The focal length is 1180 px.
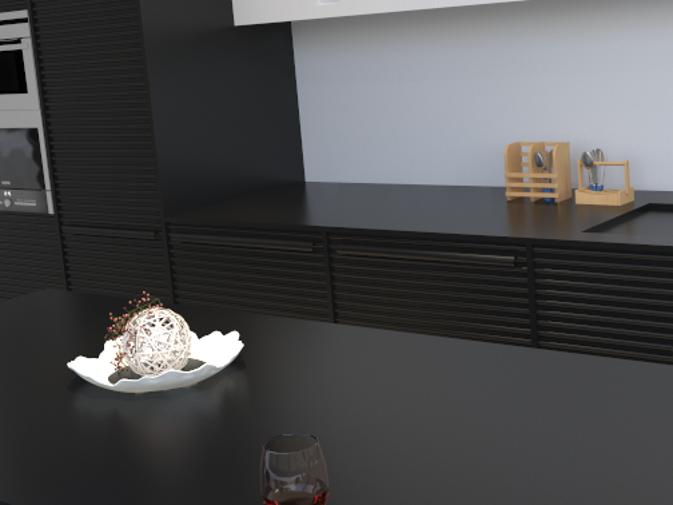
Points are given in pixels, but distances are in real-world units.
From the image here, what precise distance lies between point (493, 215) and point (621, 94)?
658 mm

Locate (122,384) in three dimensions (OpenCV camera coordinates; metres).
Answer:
(-0.40, 0.25, 2.23)

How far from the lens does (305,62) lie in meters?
4.82

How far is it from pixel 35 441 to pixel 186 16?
261cm

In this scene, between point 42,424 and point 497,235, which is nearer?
point 42,424

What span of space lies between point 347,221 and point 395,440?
2.05 m

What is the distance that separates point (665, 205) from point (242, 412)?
208 cm

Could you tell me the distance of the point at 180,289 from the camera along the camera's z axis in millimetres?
4374

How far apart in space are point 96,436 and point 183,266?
2.31 metres

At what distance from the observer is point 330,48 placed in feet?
15.5

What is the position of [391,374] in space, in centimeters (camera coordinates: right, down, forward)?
(10, 23, 224)

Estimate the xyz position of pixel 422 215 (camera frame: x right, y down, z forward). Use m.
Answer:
(0.28, -0.12, 3.90)

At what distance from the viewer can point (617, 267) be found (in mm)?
3251

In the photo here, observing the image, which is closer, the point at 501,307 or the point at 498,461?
the point at 498,461

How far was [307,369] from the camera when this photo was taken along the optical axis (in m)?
2.32

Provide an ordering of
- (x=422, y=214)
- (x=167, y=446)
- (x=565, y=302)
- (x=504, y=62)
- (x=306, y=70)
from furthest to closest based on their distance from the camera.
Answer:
(x=306, y=70), (x=504, y=62), (x=422, y=214), (x=565, y=302), (x=167, y=446)

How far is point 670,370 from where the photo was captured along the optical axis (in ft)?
6.99

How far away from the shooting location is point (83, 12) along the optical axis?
438 centimetres

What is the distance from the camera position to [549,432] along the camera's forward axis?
1884 mm

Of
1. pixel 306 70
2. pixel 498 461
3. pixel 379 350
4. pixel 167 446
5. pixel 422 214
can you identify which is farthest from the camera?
pixel 306 70

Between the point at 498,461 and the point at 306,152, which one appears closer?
the point at 498,461

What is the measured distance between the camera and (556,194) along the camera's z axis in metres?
3.92

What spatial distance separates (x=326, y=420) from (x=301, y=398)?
0.13m
